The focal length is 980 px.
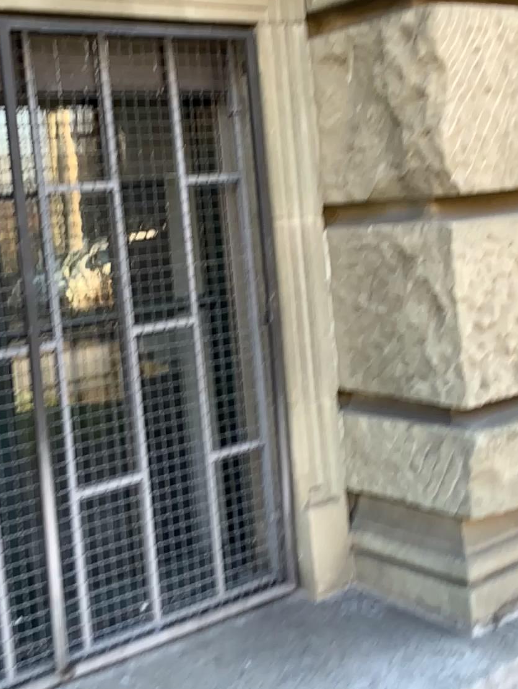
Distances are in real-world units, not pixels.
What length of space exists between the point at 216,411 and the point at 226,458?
136 millimetres

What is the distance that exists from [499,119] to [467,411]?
2.37 ft

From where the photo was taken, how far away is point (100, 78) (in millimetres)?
2335

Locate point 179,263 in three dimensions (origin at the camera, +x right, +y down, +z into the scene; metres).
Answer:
(-0.20, -0.21, 2.48)

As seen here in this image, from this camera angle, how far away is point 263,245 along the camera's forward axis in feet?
8.60

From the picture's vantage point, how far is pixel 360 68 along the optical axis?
2.39 metres

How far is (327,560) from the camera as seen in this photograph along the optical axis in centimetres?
270

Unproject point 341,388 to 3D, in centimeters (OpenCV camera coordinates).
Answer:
(22, 12, 262)

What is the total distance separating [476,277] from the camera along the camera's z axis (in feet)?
7.65

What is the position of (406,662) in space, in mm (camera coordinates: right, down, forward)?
(338, 722, 2310)

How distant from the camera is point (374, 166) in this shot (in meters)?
2.42

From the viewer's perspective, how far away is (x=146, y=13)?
2274 millimetres

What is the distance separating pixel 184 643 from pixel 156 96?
137cm

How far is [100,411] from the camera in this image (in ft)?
7.94

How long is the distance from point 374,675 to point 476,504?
1.53 feet

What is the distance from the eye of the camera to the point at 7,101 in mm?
2197
